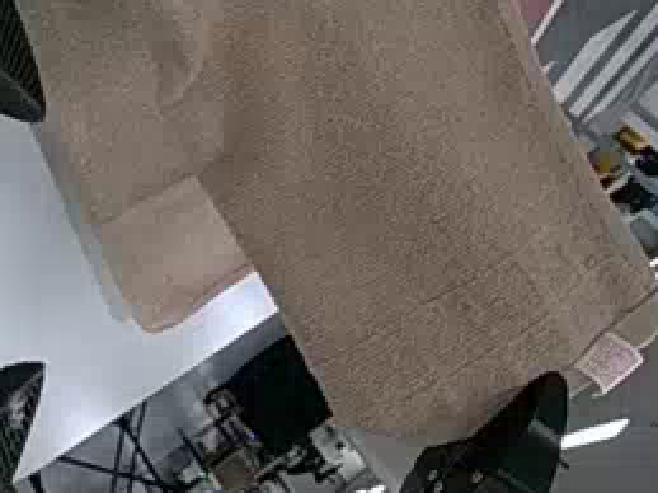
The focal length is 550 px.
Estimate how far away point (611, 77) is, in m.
4.940
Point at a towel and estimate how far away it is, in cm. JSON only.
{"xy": [301, 72], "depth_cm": 23.8}
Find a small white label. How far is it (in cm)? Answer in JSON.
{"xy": [611, 359], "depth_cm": 23.8}
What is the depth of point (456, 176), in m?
0.233
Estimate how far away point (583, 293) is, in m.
0.240
